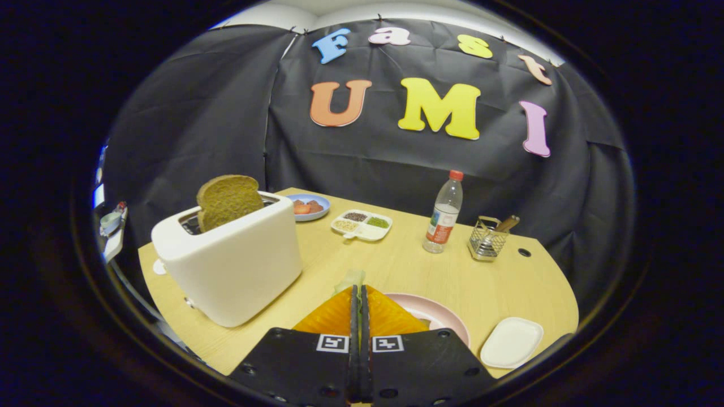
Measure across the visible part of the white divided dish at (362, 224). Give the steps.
Actual size ≈ 17.0 cm
Edge pixels: (332, 221), (389, 229)
Size in the image = sqrt((389 - 332)^2 + (229 - 221)^2) = 58 px
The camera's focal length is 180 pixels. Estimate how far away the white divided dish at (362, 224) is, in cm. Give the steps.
Depth = focal length * actual size / size in the image = 180 * 17.0 / 58 = 52.8 cm
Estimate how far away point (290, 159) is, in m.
0.909
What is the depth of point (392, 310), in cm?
9.8
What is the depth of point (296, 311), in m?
0.220
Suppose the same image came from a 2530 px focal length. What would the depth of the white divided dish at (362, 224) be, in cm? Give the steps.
Depth = focal length * actual size / size in the image = 2530 * 17.0 / 58 = 741.6 cm
